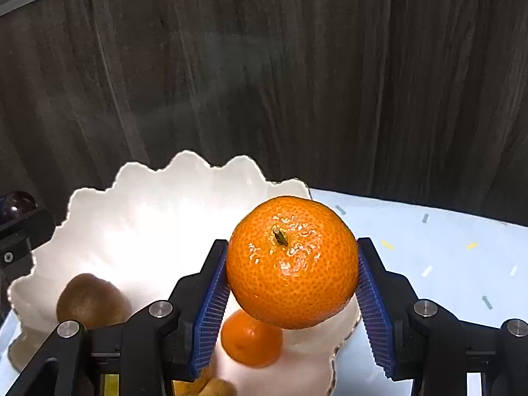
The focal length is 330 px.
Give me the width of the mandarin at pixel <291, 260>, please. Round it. 4cm.
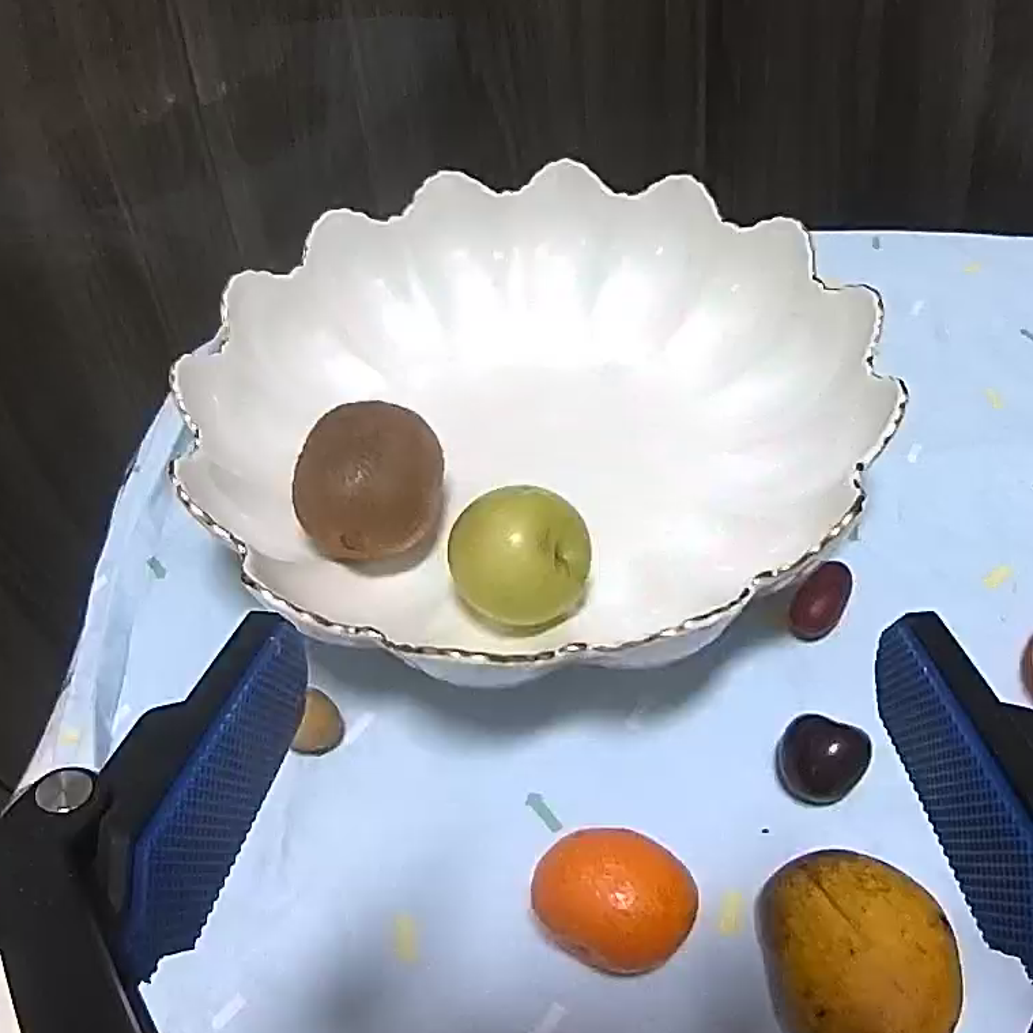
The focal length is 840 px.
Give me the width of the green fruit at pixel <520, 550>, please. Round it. 5cm.
